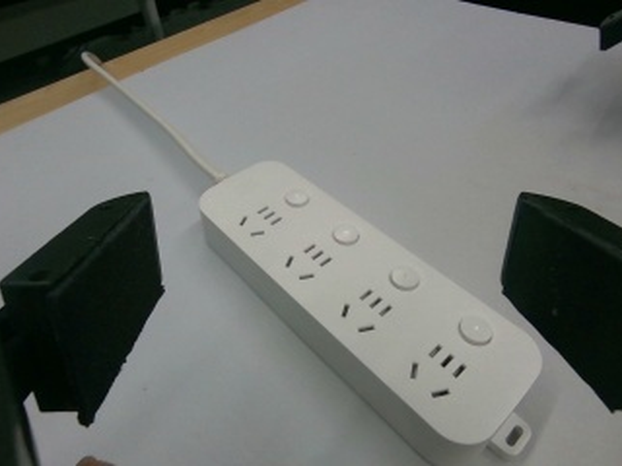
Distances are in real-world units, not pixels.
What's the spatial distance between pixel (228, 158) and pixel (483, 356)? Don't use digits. Twenty-four centimetres.
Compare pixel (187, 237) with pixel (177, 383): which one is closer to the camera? Pixel (177, 383).
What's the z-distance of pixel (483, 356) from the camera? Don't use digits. Nineteen centimetres.
